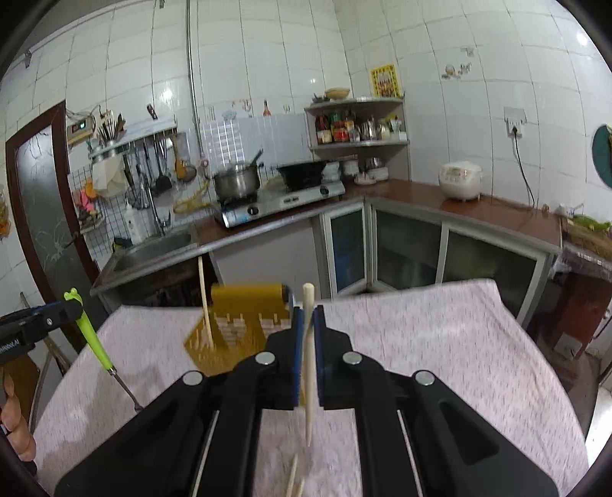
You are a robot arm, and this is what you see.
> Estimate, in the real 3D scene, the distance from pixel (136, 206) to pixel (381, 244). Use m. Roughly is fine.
1.54 m
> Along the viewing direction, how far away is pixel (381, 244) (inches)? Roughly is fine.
56 in
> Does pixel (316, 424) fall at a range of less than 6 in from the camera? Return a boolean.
false
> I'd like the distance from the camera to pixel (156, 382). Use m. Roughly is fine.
0.32 m
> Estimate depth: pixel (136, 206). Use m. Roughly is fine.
1.15 m
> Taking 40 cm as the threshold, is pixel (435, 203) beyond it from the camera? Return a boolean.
true
